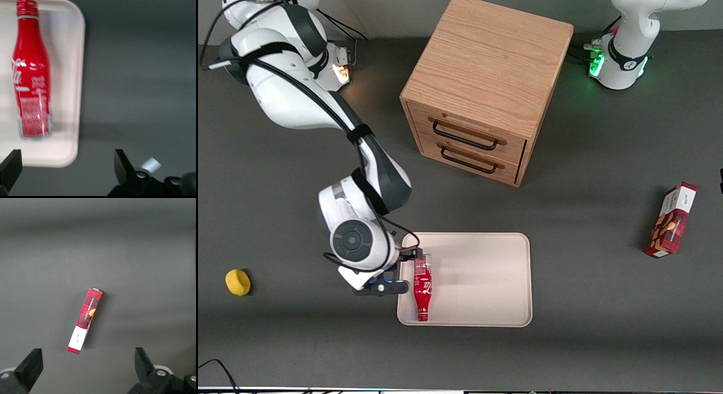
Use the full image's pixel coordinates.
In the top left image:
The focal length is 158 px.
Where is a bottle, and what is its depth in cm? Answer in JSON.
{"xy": [31, 77], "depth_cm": 20.6}
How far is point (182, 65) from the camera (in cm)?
25.4
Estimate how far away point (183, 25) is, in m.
0.24
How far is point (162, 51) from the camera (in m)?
0.25
